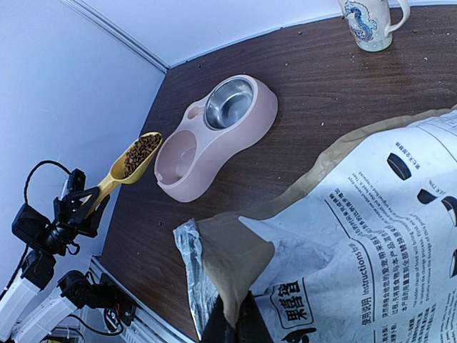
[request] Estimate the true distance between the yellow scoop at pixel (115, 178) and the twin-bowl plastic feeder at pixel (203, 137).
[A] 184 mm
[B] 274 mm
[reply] A
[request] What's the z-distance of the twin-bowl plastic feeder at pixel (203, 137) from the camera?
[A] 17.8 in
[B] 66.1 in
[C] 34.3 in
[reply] A
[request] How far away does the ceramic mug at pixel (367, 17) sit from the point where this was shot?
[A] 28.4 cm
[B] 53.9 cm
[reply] A
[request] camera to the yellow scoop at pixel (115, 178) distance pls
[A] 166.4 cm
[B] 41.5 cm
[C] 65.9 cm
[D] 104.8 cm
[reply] B
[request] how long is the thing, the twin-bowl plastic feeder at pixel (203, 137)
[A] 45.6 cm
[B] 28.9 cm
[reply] B
